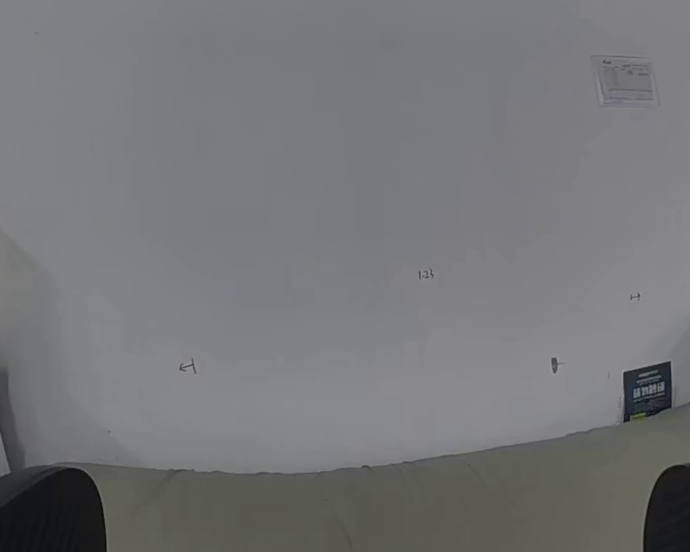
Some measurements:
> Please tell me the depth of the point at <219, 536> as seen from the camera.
2.7 ft
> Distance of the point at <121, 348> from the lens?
4.1 ft
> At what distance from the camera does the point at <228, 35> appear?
3.9 ft
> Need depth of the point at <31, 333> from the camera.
4.1 ft
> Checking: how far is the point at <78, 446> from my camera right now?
4.1 ft
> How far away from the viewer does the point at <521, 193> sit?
3.9 ft
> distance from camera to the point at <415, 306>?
4.0 ft
